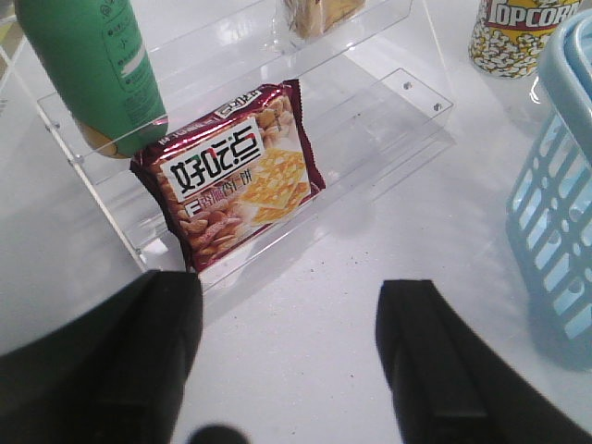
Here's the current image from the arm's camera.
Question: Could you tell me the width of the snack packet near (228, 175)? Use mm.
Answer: 134

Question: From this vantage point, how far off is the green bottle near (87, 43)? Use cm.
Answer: 26.9

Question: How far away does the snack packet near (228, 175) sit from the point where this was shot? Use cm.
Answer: 35.1

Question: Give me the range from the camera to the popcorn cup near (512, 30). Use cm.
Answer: 49.2

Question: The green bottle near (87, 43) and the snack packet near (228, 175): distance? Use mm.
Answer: 130

